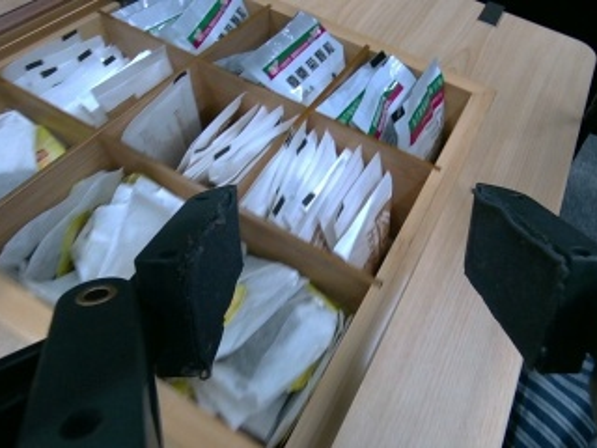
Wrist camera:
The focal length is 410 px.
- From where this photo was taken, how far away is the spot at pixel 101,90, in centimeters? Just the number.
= 20.3
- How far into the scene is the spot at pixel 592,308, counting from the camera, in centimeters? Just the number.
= 6.4
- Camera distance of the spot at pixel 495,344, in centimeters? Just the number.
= 21.6
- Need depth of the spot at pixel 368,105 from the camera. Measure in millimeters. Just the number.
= 211
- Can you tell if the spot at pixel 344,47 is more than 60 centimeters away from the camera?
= no
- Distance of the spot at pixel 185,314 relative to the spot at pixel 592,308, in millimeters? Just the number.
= 71
